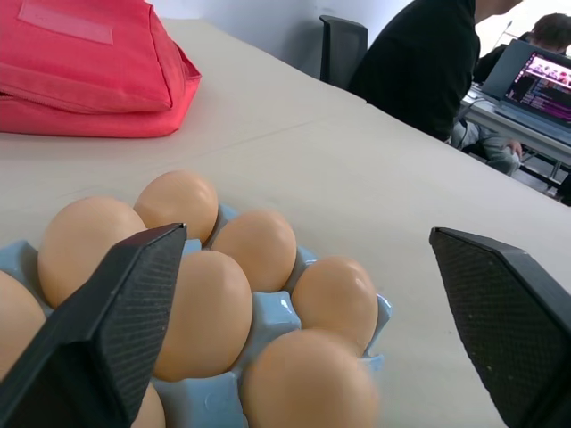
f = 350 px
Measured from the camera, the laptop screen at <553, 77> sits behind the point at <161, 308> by 1.196 m.
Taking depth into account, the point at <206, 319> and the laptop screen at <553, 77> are 1.632 m apart.
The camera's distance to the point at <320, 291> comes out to 0.168 m.
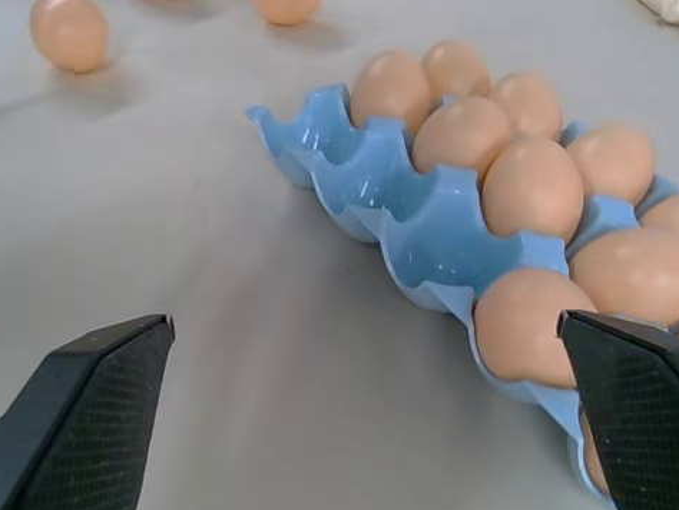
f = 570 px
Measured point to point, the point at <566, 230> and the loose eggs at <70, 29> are 0.264 m apart.
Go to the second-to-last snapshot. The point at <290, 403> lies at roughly 0.115 m from the camera.
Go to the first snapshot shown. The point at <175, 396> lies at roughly 0.111 m from the camera.
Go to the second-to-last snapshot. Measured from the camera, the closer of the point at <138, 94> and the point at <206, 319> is the point at <206, 319>.
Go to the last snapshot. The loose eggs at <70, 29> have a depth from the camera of 0.297 m.
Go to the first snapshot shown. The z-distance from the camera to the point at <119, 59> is 0.306 m.
